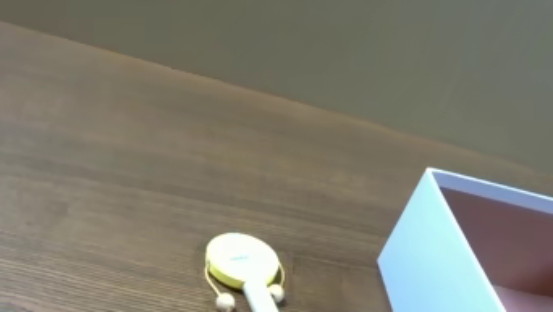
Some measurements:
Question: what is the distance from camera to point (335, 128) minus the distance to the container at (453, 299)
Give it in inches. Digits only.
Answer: 11.3

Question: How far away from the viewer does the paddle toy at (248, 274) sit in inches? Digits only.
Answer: 13.4

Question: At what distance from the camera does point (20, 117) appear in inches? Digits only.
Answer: 16.9

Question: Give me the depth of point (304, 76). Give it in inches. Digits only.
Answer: 23.8

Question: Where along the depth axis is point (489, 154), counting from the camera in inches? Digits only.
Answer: 26.0

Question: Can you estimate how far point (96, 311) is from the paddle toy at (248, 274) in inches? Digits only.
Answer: 3.7

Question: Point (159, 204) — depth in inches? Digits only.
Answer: 15.3

